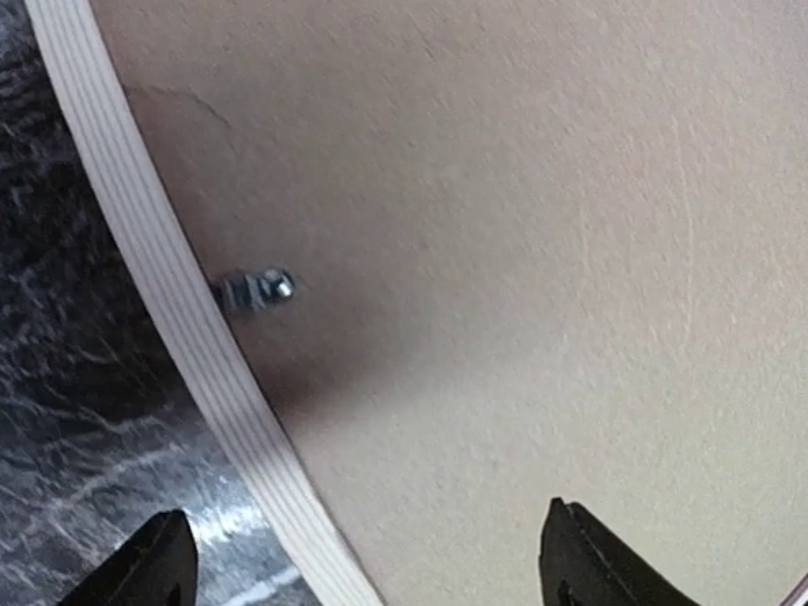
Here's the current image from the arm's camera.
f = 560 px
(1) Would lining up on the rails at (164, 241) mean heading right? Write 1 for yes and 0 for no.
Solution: 0
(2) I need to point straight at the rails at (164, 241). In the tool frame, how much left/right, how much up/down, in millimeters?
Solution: The in-plane displacement from the gripper axis to the rails at (164, 241) amounts to 50 millimeters left and 33 millimeters up.
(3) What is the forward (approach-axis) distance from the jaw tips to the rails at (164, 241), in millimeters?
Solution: In the gripper's forward direction, the gap from the tips to the rails at (164, 241) measures 60 millimeters.
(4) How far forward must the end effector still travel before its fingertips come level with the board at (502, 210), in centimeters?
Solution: Measured along the approach axis, the fingertips are short of the board at (502, 210) by 8.6 centimeters.
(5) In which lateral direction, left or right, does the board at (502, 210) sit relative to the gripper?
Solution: With the gripper as reference, the board at (502, 210) sits to the right.
